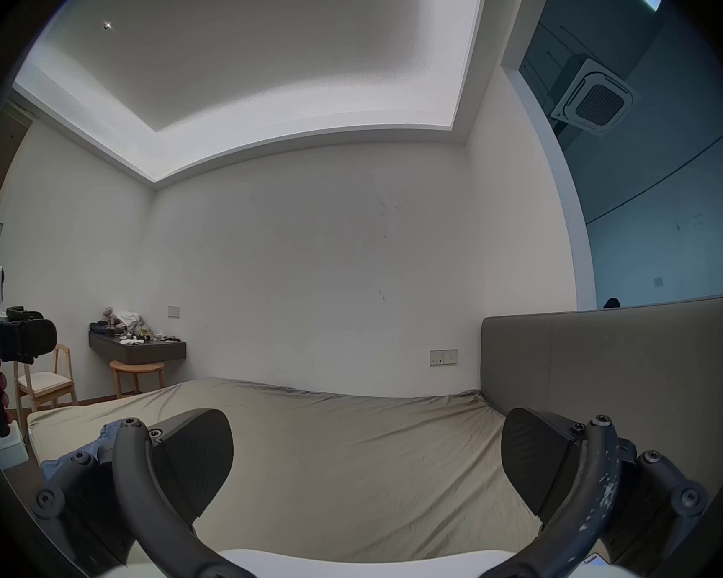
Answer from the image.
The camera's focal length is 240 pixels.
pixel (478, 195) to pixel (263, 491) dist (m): 1.924
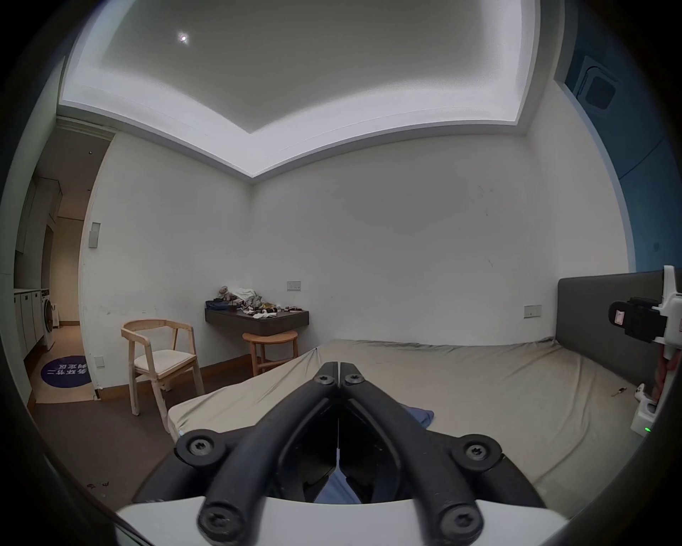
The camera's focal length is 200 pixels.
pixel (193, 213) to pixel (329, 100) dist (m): 1.759
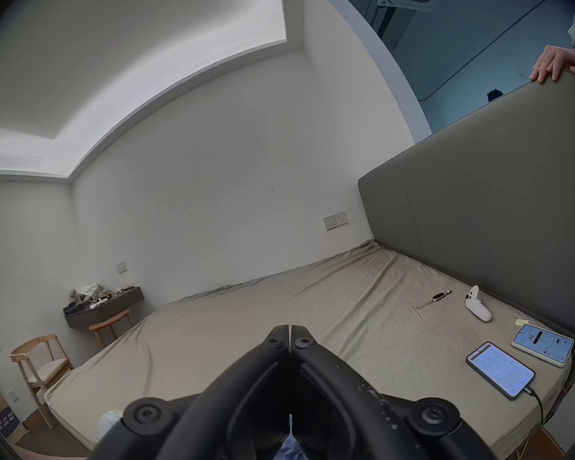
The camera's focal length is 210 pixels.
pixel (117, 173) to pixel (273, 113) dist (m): 1.718
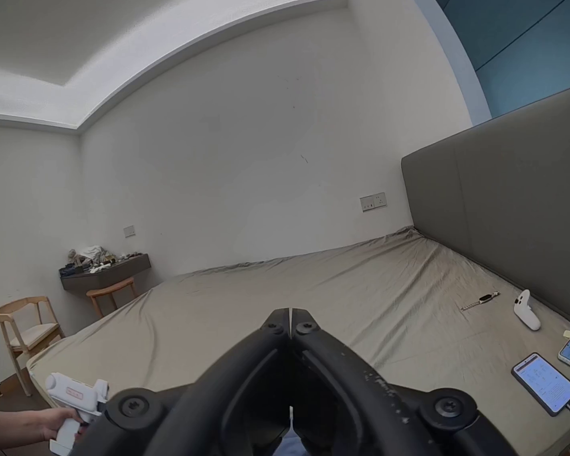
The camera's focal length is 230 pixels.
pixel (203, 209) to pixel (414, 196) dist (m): 1.516
